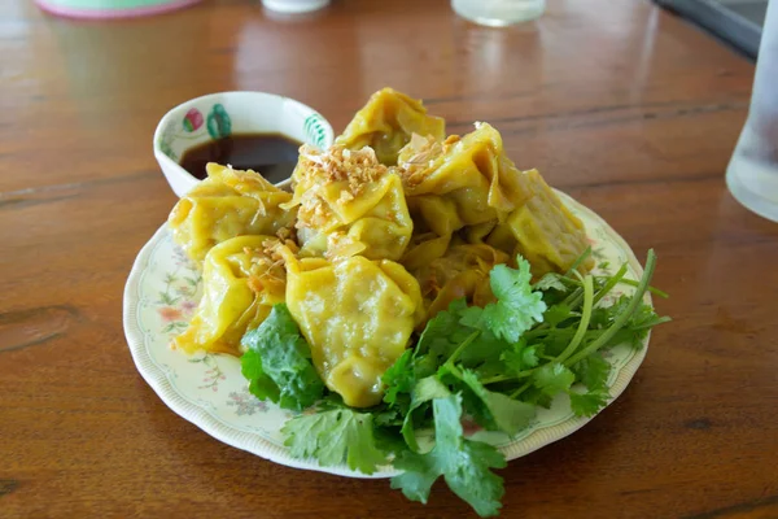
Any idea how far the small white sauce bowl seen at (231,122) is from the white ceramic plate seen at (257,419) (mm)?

204 mm

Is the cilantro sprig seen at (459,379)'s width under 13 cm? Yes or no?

yes

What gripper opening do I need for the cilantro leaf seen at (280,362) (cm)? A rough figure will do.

3 cm

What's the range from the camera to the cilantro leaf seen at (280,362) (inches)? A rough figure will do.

16 in

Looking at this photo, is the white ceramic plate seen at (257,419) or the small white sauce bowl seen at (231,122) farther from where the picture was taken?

the small white sauce bowl

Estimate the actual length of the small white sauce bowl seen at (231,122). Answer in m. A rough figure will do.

0.08 m

